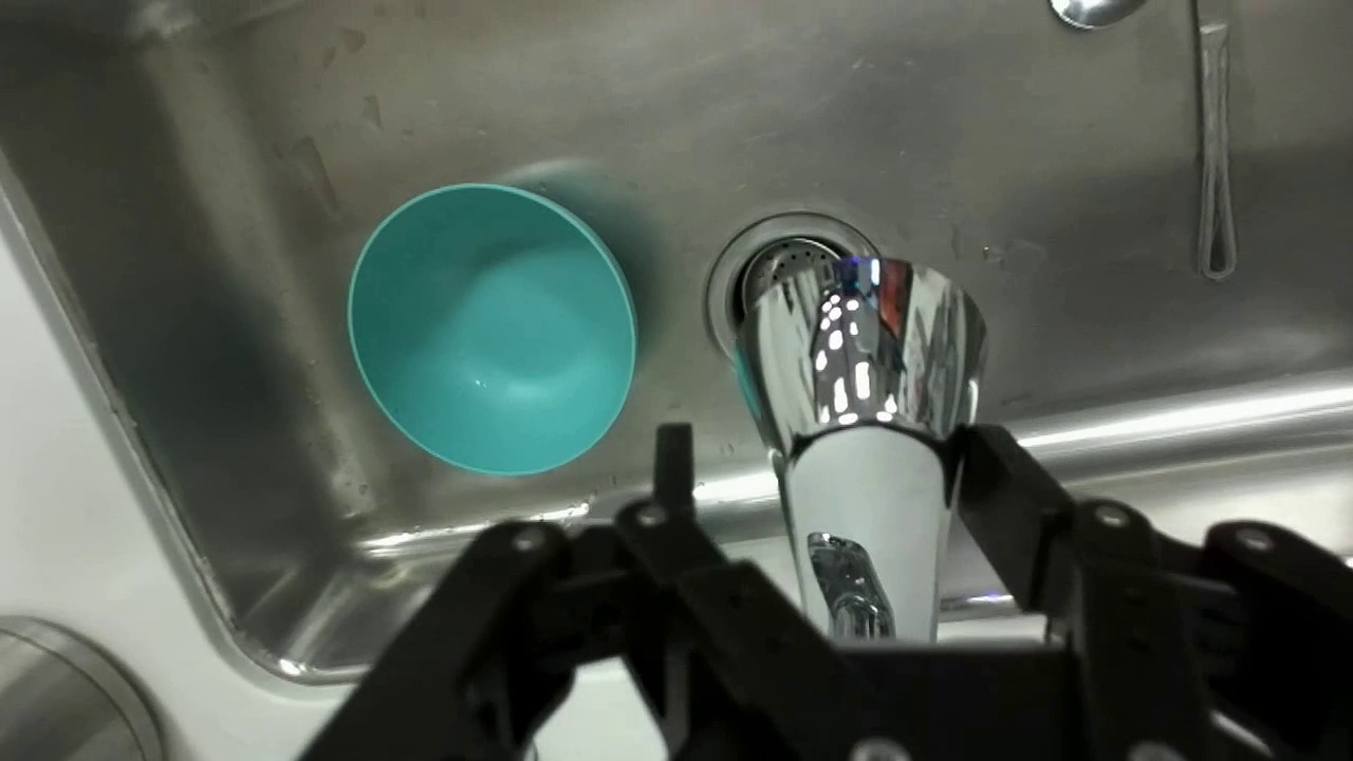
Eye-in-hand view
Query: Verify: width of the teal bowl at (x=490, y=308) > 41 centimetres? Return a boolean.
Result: false
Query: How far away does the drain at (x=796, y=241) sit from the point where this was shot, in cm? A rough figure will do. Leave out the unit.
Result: 46
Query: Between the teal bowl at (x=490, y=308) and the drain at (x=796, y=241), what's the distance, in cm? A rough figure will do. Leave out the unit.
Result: 20
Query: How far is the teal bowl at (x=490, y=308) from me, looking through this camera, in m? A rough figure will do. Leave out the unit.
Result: 0.50
